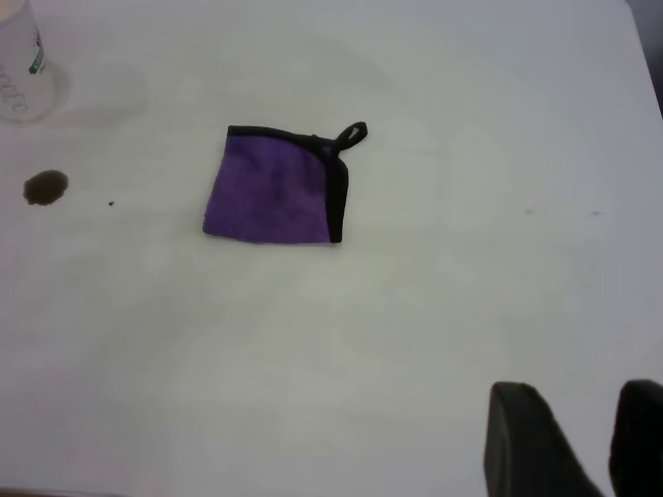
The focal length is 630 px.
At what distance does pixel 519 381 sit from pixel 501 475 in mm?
390

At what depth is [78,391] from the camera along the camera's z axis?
1.546 ft

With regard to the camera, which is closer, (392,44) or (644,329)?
(644,329)

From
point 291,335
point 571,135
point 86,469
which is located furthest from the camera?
point 571,135

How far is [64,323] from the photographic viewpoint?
0.50 m

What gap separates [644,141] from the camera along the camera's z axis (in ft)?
1.97

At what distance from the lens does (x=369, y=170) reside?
1.907 feet

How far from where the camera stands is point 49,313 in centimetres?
50.4

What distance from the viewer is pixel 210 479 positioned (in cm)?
44.0

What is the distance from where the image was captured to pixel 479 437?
1.496ft

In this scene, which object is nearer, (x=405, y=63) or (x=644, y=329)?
(x=644, y=329)

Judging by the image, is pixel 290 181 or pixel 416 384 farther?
pixel 290 181

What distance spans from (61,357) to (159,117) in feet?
0.82

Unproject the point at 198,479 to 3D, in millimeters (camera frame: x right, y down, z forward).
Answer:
(-88, 157, 440)

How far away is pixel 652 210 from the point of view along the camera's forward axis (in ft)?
1.84

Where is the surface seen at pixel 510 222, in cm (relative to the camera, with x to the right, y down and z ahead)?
(16.1, -2.8, 55.2)

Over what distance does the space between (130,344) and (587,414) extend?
34.8 cm

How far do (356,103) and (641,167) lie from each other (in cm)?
27.2

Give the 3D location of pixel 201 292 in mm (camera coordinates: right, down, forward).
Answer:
(-101, 32, 514)

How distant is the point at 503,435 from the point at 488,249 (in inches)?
17.54

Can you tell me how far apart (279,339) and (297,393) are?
47 mm

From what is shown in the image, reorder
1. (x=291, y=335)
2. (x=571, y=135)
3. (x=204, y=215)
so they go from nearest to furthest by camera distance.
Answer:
1. (x=291, y=335)
2. (x=204, y=215)
3. (x=571, y=135)

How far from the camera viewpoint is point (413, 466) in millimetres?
445
